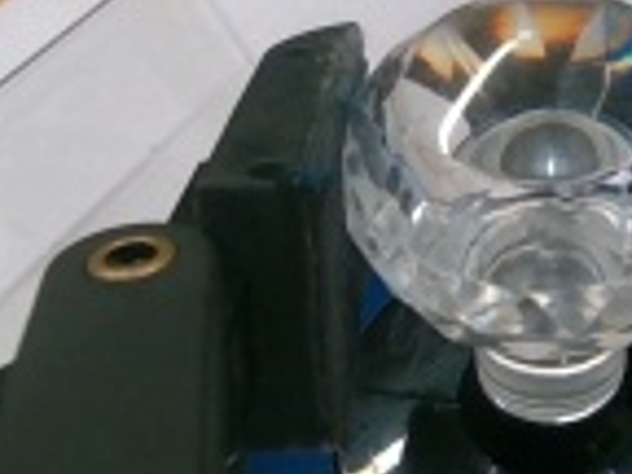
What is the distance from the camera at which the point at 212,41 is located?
12.00 inches

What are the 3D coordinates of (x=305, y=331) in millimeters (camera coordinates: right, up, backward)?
(-1, -8, -86)

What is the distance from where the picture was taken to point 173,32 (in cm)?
29.4

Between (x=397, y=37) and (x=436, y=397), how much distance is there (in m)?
0.301

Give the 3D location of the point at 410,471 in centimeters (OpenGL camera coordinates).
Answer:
(1.1, -2.6, -10.9)

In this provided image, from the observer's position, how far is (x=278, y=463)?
25.6 cm

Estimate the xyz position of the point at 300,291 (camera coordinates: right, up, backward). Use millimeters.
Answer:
(-1, -5, -85)

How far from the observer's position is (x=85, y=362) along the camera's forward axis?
7.0 centimetres

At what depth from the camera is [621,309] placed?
3.24 inches

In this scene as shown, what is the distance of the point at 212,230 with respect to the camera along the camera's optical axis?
0.275 feet

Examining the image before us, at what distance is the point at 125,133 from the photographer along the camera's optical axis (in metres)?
0.293

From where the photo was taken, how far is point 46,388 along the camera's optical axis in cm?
6.8

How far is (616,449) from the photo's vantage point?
0.344 feet
